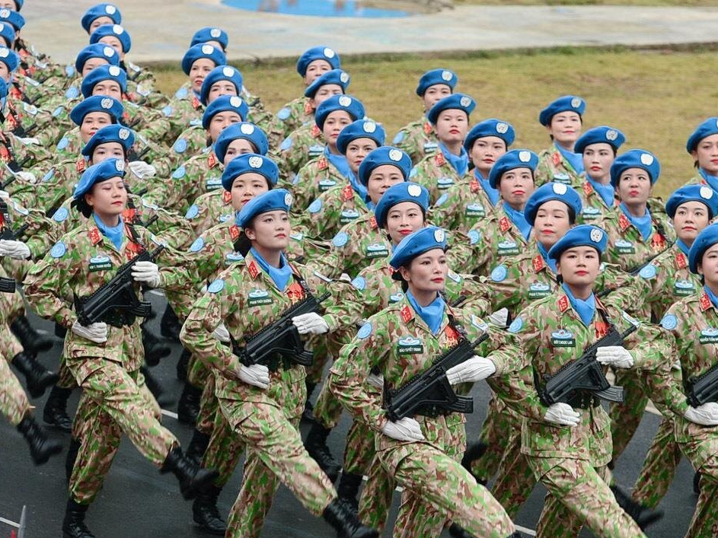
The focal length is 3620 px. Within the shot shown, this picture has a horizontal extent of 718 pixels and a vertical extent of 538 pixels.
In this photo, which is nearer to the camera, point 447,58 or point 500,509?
point 500,509

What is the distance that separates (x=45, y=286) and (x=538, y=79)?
95.4 feet

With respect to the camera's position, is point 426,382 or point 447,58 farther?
point 447,58

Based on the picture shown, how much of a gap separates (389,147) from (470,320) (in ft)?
19.2

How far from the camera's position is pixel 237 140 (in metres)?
22.2

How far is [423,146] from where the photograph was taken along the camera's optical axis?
1010 inches

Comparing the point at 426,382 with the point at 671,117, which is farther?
the point at 671,117

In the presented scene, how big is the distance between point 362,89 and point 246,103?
1891 cm

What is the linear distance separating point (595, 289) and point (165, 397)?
3837mm

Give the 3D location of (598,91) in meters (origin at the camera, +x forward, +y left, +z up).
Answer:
(46.79, -3.10, 2.30)

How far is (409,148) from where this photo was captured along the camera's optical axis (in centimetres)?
2597

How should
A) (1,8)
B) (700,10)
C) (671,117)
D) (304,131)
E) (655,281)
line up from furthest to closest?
(700,10) > (671,117) > (1,8) > (304,131) > (655,281)

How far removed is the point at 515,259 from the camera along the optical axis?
19.5 m

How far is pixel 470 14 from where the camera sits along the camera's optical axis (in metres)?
54.7

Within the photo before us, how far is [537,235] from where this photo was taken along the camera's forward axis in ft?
61.2

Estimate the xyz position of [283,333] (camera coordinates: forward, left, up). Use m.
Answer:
(17.10, 0.36, -0.31)

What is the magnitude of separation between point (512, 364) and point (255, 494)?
4.78 feet

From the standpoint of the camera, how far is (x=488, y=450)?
20126mm

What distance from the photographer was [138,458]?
21.7 meters

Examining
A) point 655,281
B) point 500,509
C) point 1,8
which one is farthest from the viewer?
point 1,8

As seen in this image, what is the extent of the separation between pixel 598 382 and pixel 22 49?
17.1 metres

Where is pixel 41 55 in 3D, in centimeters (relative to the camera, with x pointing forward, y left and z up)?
(3775, 331, 223)

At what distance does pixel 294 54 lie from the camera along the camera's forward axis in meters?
47.4
